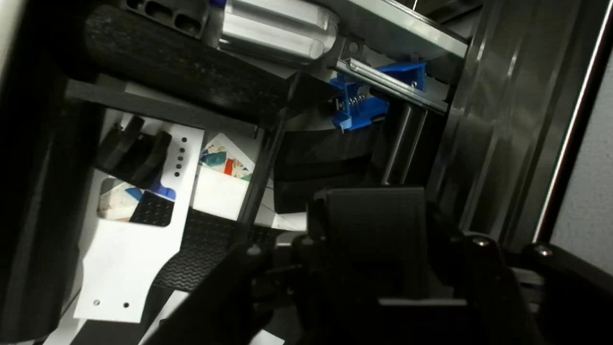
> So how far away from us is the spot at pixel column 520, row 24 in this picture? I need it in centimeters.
20.8 centimeters
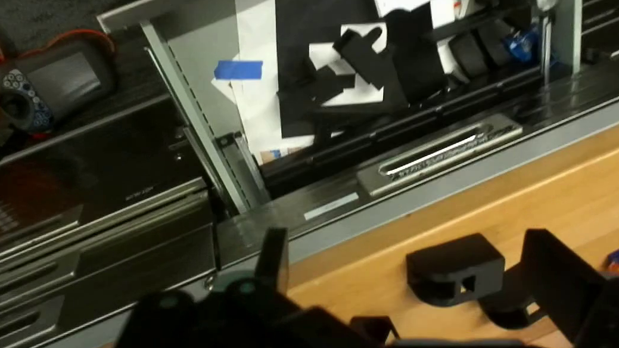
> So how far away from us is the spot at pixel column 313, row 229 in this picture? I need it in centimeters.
48.3 centimeters
